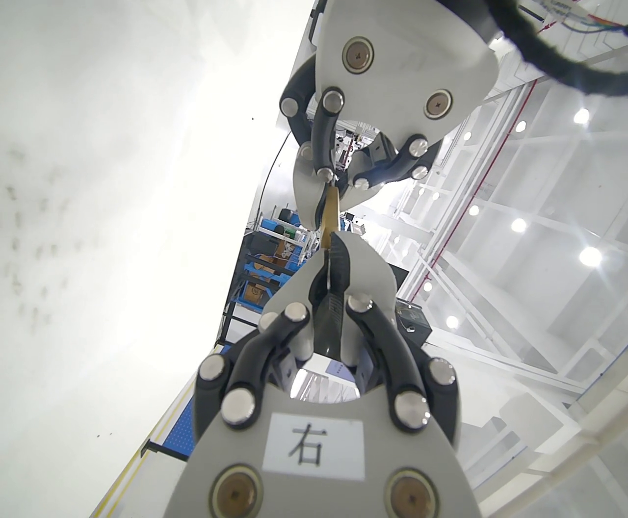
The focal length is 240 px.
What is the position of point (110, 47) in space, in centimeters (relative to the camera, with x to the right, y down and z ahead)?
(-12.7, -11.8, 12.1)

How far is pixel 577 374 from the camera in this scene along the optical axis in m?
3.076

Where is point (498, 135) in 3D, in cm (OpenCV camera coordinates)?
(418.8, -269.2, 550.2)

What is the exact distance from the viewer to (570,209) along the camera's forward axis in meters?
3.772

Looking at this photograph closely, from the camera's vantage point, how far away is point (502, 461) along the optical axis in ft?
10.701

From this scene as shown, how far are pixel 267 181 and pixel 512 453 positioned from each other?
5180mm

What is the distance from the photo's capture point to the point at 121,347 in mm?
246

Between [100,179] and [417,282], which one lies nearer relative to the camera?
[100,179]

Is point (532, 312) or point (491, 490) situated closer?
point (491, 490)

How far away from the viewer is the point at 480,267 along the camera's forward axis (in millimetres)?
5206

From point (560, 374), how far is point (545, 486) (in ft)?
5.117

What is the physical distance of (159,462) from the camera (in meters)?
2.196

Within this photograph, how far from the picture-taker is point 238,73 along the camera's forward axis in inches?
9.94

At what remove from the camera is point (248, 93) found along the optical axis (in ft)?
0.952

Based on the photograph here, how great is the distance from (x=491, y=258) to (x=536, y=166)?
2.022 metres

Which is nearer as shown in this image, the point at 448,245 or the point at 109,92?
the point at 109,92

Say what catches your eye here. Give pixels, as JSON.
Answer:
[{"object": "key", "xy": [331, 213]}]

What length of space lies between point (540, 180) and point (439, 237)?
2.340 meters
